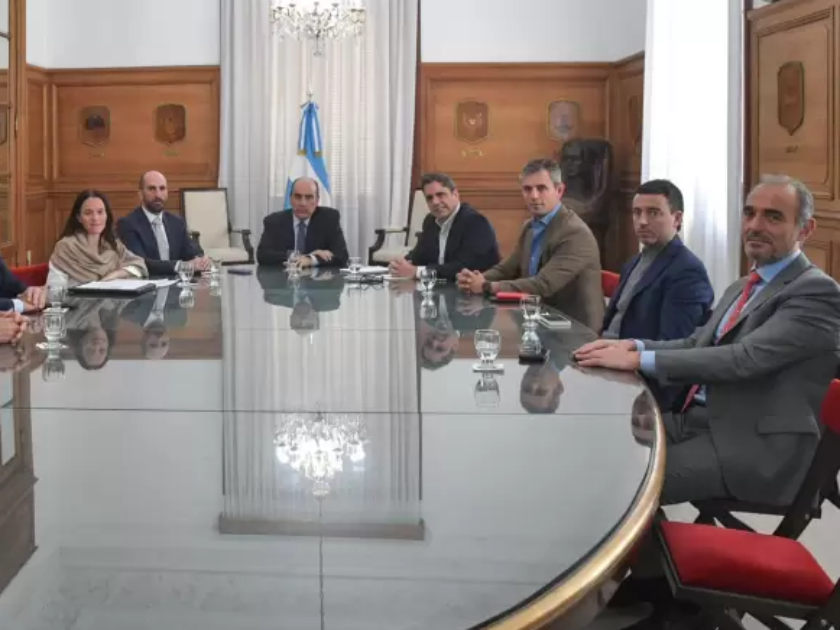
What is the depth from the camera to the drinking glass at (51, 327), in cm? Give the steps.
Opposite edges: (52, 307), (50, 351)
Real span parallel to the image plane: about 14.7 cm
Apparent span = sqrt((52 - 50)^2 + (351 - 307)^2) = 44 px
Focal length: about 1100 px
Distance = focal length * real span / apparent span = 1100 * 14.7 / 44 = 367.5 cm
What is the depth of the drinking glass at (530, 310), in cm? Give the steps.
Opposite edges: (530, 294), (530, 328)
Real span parallel to the image plane: about 12.3 cm
Apparent span = 328 - 294 = 34 px
Distance = focal length * real span / apparent span = 1100 * 12.3 / 34 = 397.9 cm
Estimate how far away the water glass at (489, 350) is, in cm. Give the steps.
Opposite edges: (488, 329), (488, 372)
Real span parallel to the image plane: about 12.6 cm
Apparent span = 372 - 329 = 43 px
Distance = focal length * real span / apparent span = 1100 * 12.6 / 43 = 322.3 cm
